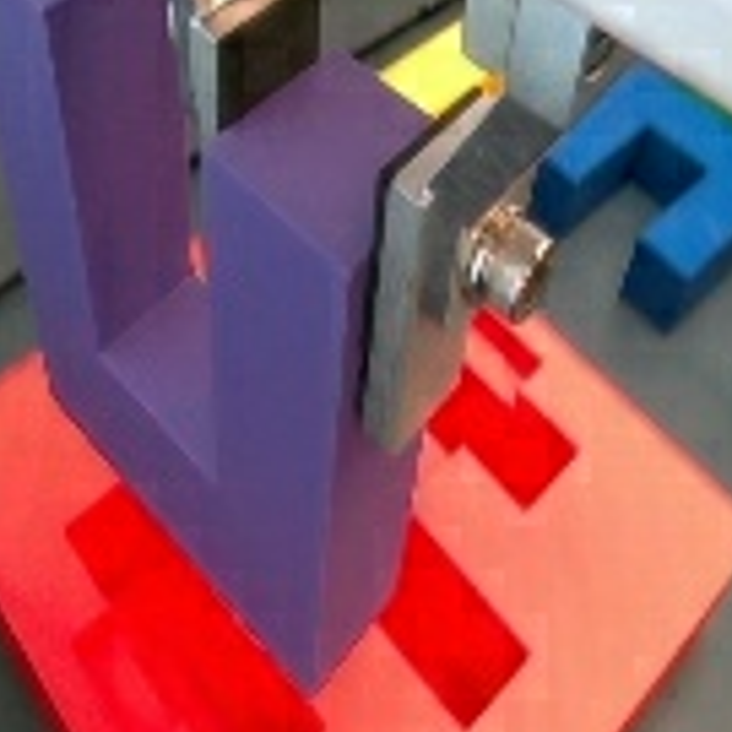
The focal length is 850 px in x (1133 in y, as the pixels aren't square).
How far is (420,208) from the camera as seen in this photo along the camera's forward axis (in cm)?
12.1

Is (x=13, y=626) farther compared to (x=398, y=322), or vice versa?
(x=13, y=626)

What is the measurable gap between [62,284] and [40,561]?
0.109m

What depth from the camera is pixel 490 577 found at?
0.305 metres

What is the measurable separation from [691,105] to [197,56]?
1.421 ft

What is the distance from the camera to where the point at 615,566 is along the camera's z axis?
0.314 metres

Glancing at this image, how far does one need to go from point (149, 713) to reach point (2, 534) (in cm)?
7.3

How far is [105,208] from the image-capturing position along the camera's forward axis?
194 mm

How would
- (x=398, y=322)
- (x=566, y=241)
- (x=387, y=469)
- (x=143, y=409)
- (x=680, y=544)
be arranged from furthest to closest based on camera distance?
(x=566, y=241), (x=680, y=544), (x=143, y=409), (x=387, y=469), (x=398, y=322)

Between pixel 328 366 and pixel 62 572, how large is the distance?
18.2 cm

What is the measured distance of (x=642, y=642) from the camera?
0.298 metres

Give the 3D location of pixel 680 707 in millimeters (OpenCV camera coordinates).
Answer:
(126, 104, 347)

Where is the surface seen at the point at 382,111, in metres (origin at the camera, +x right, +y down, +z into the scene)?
(0.002, -0.033, 0.152)

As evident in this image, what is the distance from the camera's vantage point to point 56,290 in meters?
0.212

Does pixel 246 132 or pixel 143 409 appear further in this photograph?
pixel 143 409

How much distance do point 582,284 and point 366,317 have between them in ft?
1.160

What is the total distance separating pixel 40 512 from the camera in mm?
297

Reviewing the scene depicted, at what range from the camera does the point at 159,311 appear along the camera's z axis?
0.726 feet

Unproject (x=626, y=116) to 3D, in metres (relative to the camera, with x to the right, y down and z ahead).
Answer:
(0.143, -0.103, 0.505)

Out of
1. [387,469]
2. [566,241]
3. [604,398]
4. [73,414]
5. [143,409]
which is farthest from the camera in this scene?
[566,241]

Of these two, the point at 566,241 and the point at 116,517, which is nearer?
the point at 116,517

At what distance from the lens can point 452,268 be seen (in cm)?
13.0

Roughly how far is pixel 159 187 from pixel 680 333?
331mm
